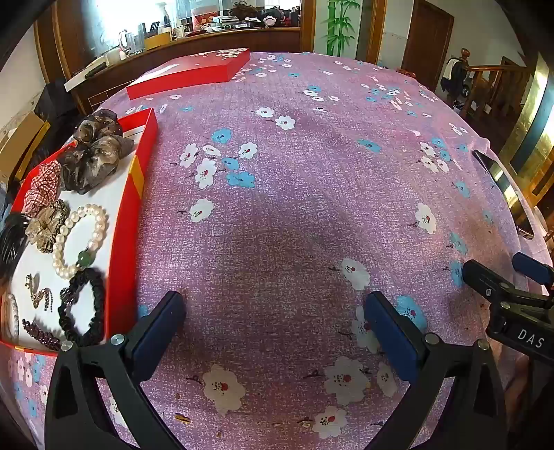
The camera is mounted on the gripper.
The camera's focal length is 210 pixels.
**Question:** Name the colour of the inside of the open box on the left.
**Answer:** The inside of the box is white.

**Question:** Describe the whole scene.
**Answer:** A table with a flowered cloth fills most of the view, with an open box of hair accessories and beaded bands on the left and a flat, closed-looking box or lid at the far end. Black gripper fingers reach in from the bottom and right edges. Behind the table are a counter, a green plant-like decoration on the wall and wooden stairs.

**Question:** I'd like to know which is nearer the camera: the red lid near [194, 72] or the open red box near [126, 235].
**Answer:** open red box

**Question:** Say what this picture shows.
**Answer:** It shows a cloth-covered table indoors with an open box of hair accessories and beaded bands on it, seen past black gripper fingers.

**Question:** If you stretched a string from the flowered purple tablecloth near [312, 172] straight to the point at [207, 374], how long would it be? Answer in cm. Leave out the unit.
**Answer:** 15.8

**Question:** As seen in the photo, which lies farther from the camera: the point at [207, 374] or the flowered purple tablecloth near [312, 172]?
**Answer:** flowered purple tablecloth near [312, 172]

